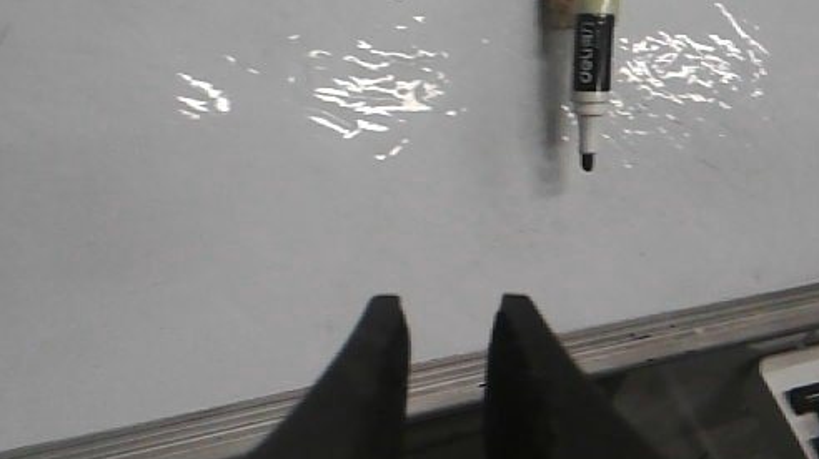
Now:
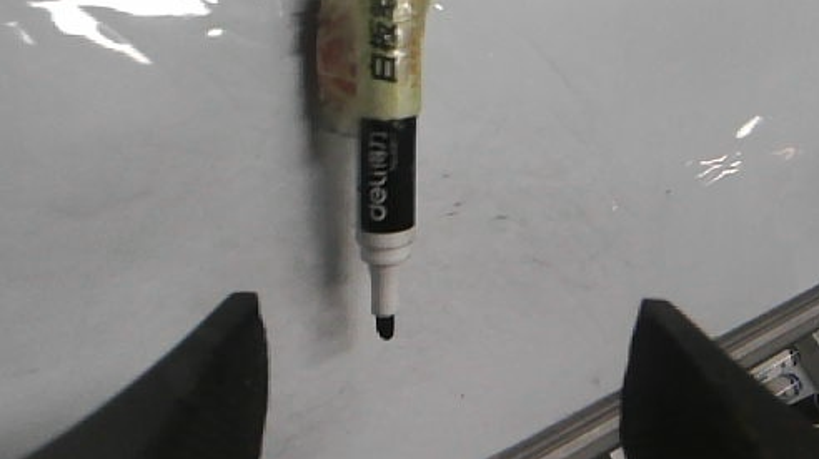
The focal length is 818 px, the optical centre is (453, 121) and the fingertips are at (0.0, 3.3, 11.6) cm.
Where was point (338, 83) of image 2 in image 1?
out of view
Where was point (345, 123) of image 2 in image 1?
[566, 20]
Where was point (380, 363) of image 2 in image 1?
[581, 211]
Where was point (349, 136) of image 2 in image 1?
[568, 28]
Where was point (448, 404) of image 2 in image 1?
[632, 258]
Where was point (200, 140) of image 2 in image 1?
[471, 29]
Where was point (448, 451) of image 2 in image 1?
[630, 295]
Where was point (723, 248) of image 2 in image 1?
out of view
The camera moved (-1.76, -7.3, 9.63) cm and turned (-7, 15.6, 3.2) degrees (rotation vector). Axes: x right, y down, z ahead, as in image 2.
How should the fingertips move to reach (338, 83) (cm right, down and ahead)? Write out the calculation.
Same point in image 1: out of view, so can't triangulate
Estimated depth ≈ 19.3 cm
Right of the camera = (x - centre x) × depth / focal length = (338 - 453) × 19.3 / 818 = -2.7 cm
Down from the camera = (y - centre y) × depth / focal length = (83 - 121) × 19.3 / 818 = -0.9 cm
Offset = (right, down, depth) - fingertips = (-2.7, -0.9, 19.3) - (0.0, 3.3, 11.6) = (-2.7, -4.2, 7.7) cm
Would closing now pinch that exact spot? no
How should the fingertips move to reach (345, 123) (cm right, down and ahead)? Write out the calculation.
Same point in image 1: (566, 20)
Lens distortion: small
Without the rotation = (566, 20) rotated by (7, -15.6, -3.2) degrees = (333, -84)
Parallax in y = -84 - 123 = -207 px
Pixels from centre = -84 - 121 = -205 px
Depth = (focal length × move down - pixels from centre × move ahead) / parallax = (818 × (-7.3) - (-205) × 9.63) / (-207) = (-5971.4 - (-1974.15)) / (-207) = -3997.25 / (-207) = 19.3 cm
Right of the camera = (x - centre x) × depth / focal length = (345 - 453) × 19.3 / 818 = -2.5 cm
Down from the camera = (y - centre y) × depth / focal length = (123 - 121) × 19.3 / 818 = 0.0 cm
Offset = (right, down, depth) - fingertips = (-2.5, 0.0, 19.3) - (0.0, 3.3, 11.6) = (-2.5, -3.3, 7.7) cm
Would closing now pinch that exact spot? no
